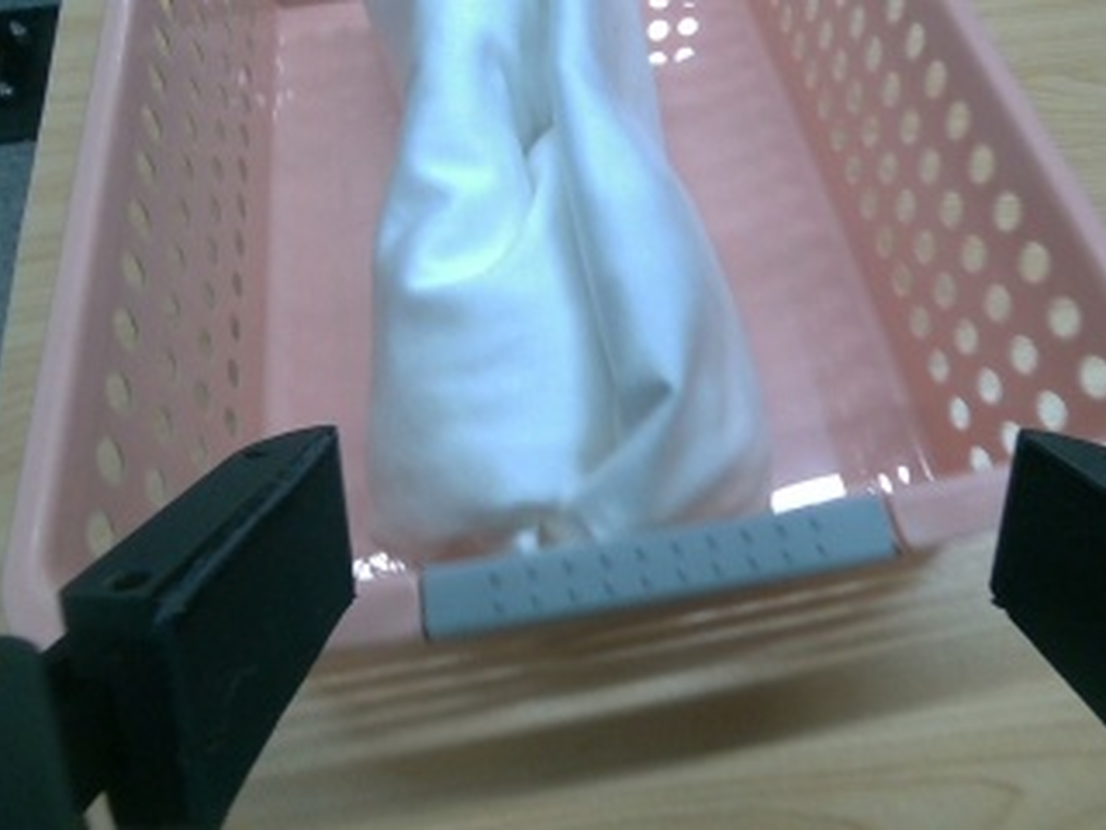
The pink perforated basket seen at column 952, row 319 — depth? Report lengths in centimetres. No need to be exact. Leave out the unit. 20
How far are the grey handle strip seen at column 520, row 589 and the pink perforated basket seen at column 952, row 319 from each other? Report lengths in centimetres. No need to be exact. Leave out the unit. 14
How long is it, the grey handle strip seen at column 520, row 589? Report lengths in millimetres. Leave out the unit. 78
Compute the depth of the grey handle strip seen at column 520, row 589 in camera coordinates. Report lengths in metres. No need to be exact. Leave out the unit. 0.12
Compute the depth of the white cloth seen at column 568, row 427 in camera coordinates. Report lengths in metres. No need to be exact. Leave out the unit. 0.15
